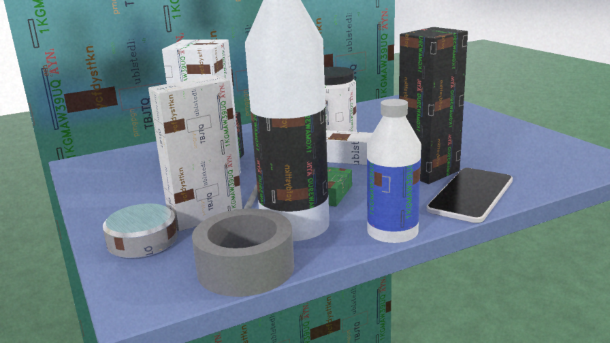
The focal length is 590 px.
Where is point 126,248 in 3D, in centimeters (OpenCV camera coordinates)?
(-20.6, 8.8, 68.2)

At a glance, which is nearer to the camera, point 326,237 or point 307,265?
point 307,265

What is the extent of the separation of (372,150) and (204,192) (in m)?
0.226

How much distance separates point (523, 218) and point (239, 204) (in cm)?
37.1

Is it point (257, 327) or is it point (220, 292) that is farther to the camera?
point (257, 327)

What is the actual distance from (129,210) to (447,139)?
44.8 centimetres

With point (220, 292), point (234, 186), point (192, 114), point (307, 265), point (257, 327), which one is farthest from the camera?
point (257, 327)

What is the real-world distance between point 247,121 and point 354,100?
391 mm

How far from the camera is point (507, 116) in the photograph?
111.7 centimetres

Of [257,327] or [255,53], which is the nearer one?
[255,53]

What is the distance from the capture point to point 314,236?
72.1 cm

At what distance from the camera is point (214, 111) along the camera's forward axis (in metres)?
0.726

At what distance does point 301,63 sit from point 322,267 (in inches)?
8.84

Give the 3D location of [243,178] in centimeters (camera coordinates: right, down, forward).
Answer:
(-9.4, 1.1, 90.0)

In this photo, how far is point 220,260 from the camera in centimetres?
59.8

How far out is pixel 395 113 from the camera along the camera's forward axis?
65.4cm

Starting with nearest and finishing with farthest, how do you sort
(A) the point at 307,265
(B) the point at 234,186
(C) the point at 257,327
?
(A) the point at 307,265 → (B) the point at 234,186 → (C) the point at 257,327

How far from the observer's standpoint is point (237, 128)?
3.146 ft

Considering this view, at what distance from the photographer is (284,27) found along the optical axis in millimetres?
627

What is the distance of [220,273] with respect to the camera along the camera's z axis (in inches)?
23.81

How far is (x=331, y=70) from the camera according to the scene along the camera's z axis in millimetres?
996

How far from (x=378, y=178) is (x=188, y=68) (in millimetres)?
309

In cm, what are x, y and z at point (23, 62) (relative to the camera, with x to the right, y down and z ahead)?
(-51.4, -19.8, 107.8)
